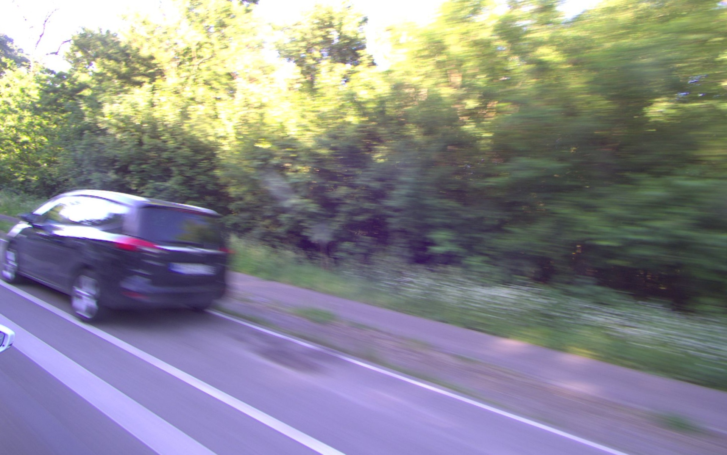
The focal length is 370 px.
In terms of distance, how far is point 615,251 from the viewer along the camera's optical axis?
26.5ft

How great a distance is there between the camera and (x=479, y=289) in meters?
8.14

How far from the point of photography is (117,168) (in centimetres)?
1793

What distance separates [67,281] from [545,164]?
8.55 meters

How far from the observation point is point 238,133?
45.8ft

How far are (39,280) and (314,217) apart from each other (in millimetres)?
7495

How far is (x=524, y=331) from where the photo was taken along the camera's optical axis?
7.73 metres

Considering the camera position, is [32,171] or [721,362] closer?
[721,362]

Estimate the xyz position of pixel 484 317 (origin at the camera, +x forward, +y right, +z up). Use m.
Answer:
(8.16, 2.59, -1.68)

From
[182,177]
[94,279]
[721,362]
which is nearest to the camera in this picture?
[94,279]

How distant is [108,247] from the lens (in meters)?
4.58

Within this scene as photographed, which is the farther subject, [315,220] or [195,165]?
[195,165]

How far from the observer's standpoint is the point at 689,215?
21.7 ft

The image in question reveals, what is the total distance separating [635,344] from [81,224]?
9368 millimetres

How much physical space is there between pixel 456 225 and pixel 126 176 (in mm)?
16321

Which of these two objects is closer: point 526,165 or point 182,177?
point 526,165

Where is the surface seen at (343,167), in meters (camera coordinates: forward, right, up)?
(12.83, -0.74, 2.31)

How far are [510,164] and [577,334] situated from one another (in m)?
4.07

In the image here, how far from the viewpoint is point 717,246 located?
7038mm

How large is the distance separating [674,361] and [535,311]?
2.35 meters

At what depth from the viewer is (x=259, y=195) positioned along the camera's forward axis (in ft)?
48.2

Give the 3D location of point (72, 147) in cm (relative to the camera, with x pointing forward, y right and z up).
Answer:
(2110, -1654, 488)

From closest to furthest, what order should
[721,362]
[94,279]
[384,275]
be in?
[94,279] < [721,362] < [384,275]
